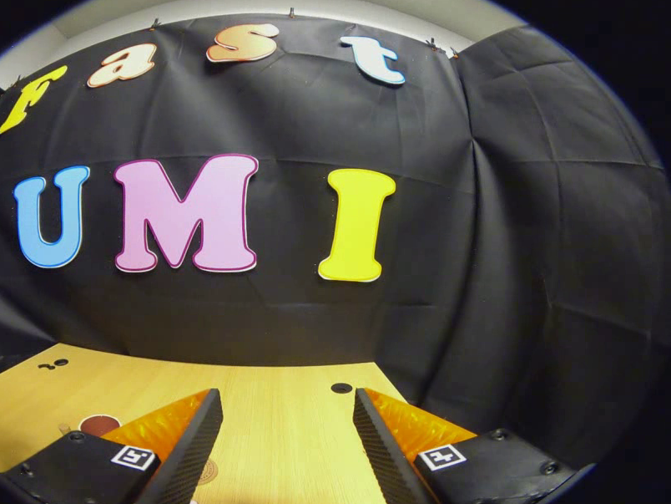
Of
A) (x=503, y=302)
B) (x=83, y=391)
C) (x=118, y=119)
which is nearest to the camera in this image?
(x=83, y=391)

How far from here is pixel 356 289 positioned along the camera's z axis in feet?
1.99

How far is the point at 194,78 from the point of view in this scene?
0.44 m

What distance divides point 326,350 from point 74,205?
2.439 feet

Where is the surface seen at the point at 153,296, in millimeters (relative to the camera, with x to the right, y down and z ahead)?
(-396, 106, 484)

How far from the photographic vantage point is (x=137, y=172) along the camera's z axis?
1.414 feet

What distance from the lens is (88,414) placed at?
0.23 meters

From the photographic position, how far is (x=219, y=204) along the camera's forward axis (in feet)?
1.61

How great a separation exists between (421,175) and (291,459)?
27.36 inches

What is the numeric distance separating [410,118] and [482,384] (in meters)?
0.82

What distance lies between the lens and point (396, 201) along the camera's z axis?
1.972 ft

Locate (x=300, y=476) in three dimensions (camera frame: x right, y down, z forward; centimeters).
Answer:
(-2.6, 34.7, 24.4)

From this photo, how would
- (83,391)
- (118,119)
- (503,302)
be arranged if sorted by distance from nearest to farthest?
1. (83,391)
2. (118,119)
3. (503,302)

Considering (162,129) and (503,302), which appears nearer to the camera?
(162,129)

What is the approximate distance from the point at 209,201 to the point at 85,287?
399 millimetres

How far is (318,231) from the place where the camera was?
21.98 inches

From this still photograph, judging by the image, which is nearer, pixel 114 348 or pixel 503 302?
pixel 114 348

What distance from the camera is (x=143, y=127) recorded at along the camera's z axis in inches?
16.61

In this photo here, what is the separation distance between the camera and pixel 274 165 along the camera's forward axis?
51.3cm

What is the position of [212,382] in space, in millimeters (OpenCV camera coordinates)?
(-248, 311, 457)

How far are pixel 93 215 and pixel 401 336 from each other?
83.4 cm

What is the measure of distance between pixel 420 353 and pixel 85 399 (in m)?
0.83
